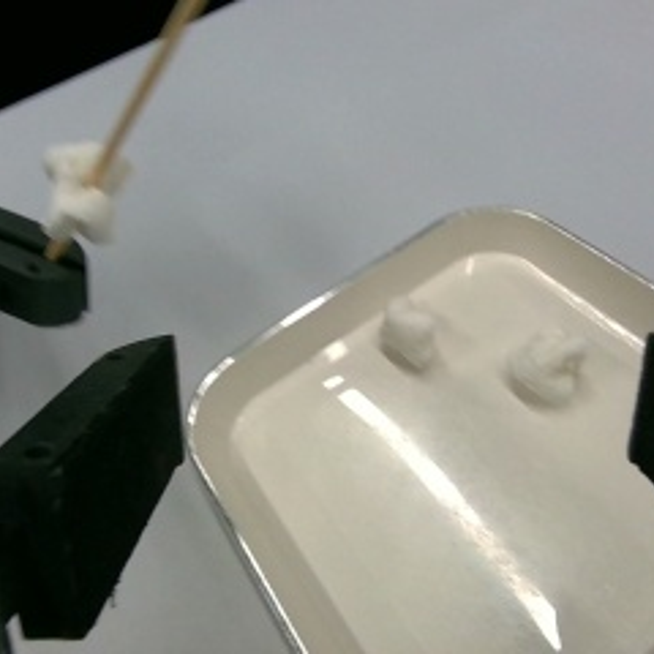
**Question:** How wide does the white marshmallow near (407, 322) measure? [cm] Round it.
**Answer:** The white marshmallow near (407, 322): about 2 cm.

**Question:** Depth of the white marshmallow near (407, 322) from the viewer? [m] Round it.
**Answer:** I'd estimate 0.20 m.

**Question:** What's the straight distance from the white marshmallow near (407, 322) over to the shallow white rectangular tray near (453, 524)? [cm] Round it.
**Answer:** Close to 6 cm.

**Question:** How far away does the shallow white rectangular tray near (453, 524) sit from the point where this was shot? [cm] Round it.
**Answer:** 17 cm from the camera.

